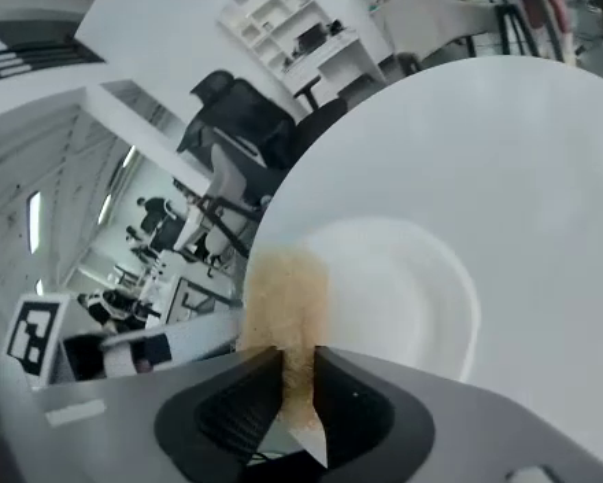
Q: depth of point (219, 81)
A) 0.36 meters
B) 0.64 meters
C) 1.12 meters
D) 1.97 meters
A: C
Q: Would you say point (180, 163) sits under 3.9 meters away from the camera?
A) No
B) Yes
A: B
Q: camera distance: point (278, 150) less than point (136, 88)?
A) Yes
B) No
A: A
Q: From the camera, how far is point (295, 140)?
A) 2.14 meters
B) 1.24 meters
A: B
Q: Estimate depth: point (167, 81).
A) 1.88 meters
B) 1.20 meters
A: A
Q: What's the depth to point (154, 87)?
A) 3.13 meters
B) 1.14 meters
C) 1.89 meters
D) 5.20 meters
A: C
